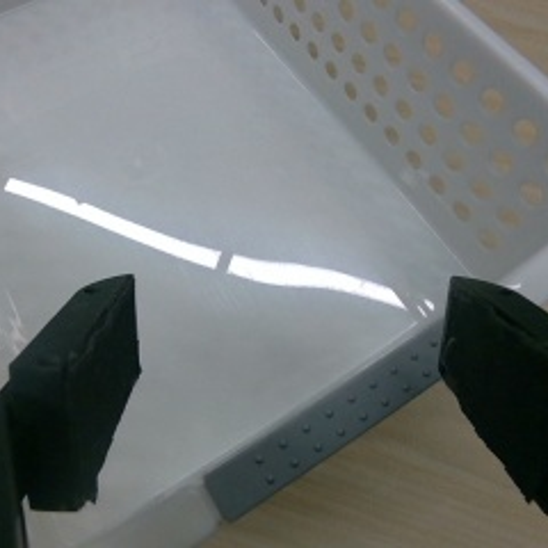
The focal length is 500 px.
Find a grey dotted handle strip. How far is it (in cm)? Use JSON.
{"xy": [311, 437], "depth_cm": 11.0}
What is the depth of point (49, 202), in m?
0.23
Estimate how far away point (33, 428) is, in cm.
6.7
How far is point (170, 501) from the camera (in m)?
0.11
